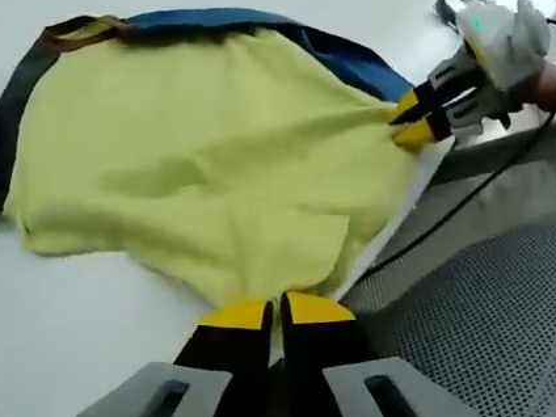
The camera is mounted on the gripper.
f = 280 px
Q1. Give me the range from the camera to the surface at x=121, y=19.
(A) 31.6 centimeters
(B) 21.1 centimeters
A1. (B)

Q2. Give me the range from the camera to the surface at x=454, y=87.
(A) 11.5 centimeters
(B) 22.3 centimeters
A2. (B)

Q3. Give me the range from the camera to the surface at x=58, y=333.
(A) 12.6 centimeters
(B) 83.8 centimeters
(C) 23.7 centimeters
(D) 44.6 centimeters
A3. (A)

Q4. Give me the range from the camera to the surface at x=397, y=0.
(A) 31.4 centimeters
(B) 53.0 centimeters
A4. (B)

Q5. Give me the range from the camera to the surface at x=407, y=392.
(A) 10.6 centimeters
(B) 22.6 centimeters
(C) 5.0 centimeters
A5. (C)

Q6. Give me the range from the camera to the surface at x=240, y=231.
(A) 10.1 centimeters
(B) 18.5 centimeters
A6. (B)

